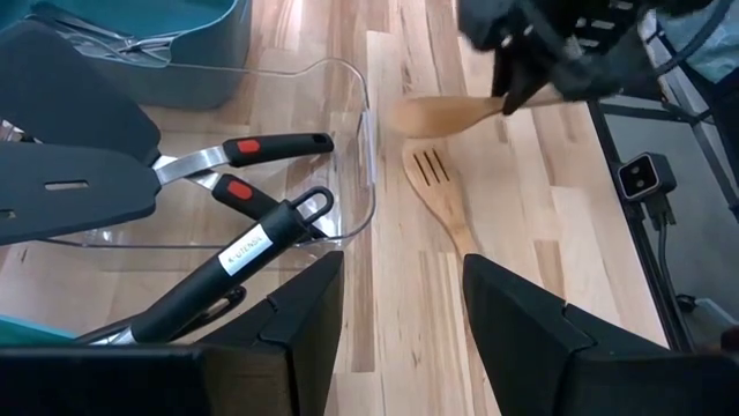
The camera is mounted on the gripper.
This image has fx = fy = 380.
Q: How much farther forward along the gripper's axis is the black-handled utensil at (273,235) than the fingertips?
A: 7 centimeters.
Q: How far do I shift left or right to line up with the black-handled utensil at (273,235)?
A: 6 centimeters to the left.
